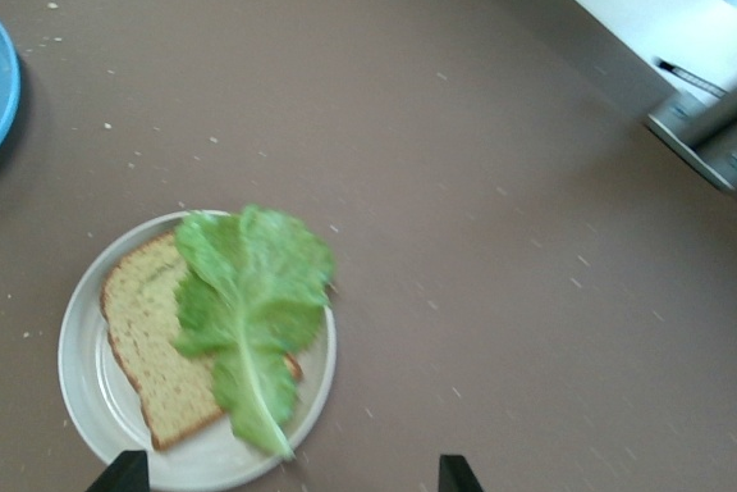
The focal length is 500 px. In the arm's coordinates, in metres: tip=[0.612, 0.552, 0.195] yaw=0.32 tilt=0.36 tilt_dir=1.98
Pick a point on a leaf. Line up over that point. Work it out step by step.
Leaf: at (252, 297)
Spot straight below the gripper: (323, 433)
Gap right in the picture ≈ -0.048 m
Gap up in the picture ≈ 0.094 m
Picture right, in the arm's axes = (cos(yaw), sin(yaw)) = (cos(0.32), sin(0.32)) = (0.949, 0.315)
Picture up, in the arm's axes = (-sin(yaw), cos(yaw)) = (-0.315, 0.949)
Move = gap right × picture right + gap up × picture up = -0.048 × (0.949, 0.315) + 0.094 × (-0.315, 0.949) = (-0.075, 0.074) m
New position = tip + move = (0.612, 0.552) + (-0.075, 0.074) = (0.537, 0.626) m
Distance to move = √((-0.075)² + 0.074²) = 0.105 m
Lined up already (within 0.02 m)? 0.105 ≥ 0.02, so no
